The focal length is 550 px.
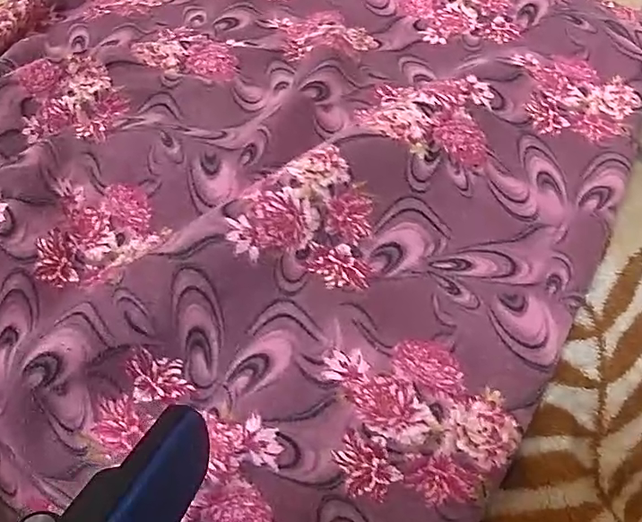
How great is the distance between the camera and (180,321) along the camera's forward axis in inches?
7.43

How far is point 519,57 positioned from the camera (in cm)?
25.5

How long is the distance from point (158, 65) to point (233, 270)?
0.450 feet

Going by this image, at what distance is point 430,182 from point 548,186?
0.052m

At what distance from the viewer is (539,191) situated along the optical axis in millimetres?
219

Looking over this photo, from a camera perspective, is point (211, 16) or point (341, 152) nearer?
point (341, 152)

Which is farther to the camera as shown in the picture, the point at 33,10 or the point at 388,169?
the point at 33,10

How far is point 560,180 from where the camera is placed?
0.221 meters

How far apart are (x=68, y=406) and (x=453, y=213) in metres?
0.165

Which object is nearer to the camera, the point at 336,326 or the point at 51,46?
the point at 336,326

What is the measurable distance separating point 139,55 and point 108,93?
1.36 inches

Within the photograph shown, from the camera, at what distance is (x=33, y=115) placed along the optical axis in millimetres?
229

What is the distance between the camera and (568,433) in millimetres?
175

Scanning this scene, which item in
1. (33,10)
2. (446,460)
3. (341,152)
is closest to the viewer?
(446,460)

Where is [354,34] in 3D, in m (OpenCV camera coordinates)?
(0.015, -0.126, 0.288)

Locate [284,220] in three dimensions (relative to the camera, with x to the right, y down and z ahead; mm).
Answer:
(-14, -15, 203)

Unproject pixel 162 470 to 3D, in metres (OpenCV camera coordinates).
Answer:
(-0.031, 0.039, 0.096)

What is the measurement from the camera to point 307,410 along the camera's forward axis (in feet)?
0.588

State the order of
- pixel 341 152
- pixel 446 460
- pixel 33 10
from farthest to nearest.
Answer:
pixel 33 10
pixel 341 152
pixel 446 460

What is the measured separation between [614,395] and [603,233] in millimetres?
70

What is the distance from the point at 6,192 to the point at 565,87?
10.35 inches

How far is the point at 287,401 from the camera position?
0.593 ft

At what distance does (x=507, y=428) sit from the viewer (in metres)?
0.173
